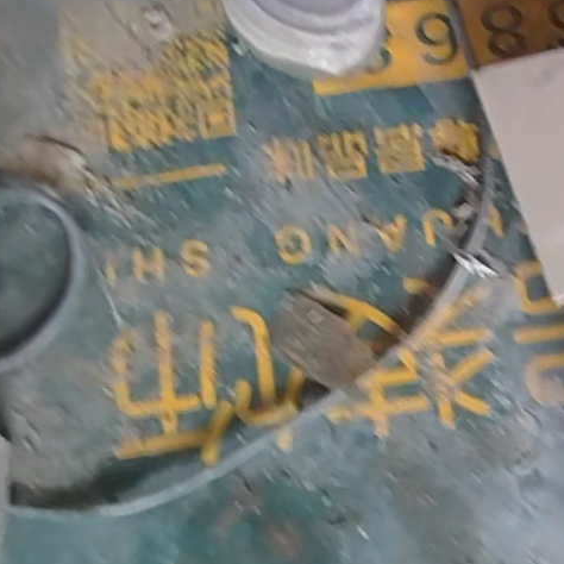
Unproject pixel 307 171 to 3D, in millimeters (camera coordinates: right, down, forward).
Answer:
(19, -74, 453)

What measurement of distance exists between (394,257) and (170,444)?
0.610 ft

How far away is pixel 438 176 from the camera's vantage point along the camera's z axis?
0.445 meters

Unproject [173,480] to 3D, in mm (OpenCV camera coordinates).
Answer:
(-64, 120, 404)

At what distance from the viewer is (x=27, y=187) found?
0.464 metres

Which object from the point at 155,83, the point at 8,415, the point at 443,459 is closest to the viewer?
the point at 443,459

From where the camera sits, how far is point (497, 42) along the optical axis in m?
0.466

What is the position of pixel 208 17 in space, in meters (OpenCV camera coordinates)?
(-0.050, -0.189, 0.491)

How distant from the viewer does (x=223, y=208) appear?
0.449 m

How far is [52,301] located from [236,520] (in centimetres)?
18.5

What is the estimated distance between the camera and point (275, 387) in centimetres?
42.1

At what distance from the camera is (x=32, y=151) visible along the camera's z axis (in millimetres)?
472

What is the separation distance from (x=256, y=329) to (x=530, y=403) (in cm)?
18.1

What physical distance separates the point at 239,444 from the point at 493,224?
0.711ft

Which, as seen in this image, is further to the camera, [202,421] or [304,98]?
[304,98]

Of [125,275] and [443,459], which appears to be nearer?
[443,459]

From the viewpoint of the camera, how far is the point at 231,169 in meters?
0.452

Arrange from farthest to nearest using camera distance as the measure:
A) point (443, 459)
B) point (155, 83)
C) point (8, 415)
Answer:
point (155, 83) > point (8, 415) > point (443, 459)

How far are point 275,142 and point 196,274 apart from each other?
10.5cm

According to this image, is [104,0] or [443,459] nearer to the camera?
[443,459]

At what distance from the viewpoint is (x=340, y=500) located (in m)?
0.395

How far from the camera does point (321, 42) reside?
0.435m

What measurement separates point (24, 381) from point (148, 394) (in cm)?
8.0
